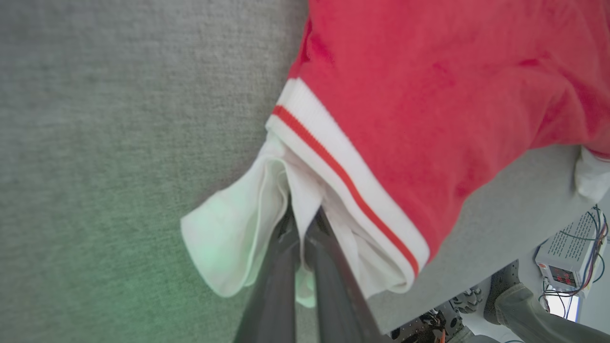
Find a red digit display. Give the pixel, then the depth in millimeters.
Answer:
(563, 276), 905 millimeters

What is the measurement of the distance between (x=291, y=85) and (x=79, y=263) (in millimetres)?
91

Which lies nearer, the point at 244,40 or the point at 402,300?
the point at 244,40

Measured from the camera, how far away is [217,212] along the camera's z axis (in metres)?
0.08

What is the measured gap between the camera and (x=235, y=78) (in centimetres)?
7.8

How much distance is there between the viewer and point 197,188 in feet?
0.26

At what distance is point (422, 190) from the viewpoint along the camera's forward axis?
0.341 ft

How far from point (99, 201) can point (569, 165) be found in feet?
1.02

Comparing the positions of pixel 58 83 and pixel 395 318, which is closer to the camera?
pixel 58 83

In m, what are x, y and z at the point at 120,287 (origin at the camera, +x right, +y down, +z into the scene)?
(-0.065, 0.044, 0.078)

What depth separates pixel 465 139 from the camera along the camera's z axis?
0.11 metres

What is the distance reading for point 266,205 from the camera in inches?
3.17

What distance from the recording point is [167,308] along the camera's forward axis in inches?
3.42

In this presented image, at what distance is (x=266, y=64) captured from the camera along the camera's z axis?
0.08 m

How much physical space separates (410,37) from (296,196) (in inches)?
3.11

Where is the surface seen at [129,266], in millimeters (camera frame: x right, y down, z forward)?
(-61, 36, 78)

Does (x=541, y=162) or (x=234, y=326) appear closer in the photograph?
(x=234, y=326)

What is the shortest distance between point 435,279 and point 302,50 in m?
0.17
